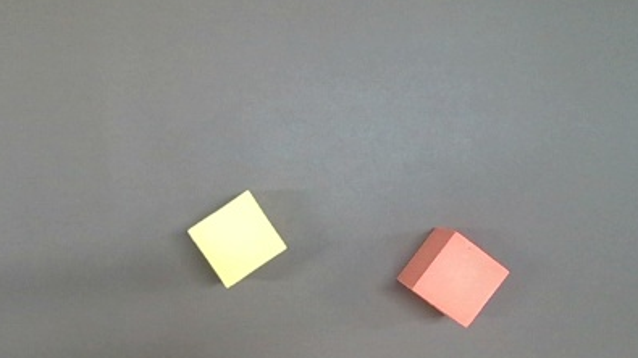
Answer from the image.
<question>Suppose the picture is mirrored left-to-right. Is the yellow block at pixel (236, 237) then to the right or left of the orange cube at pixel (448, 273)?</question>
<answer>right</answer>
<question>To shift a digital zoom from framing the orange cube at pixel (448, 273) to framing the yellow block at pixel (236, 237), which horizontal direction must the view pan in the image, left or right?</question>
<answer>left</answer>
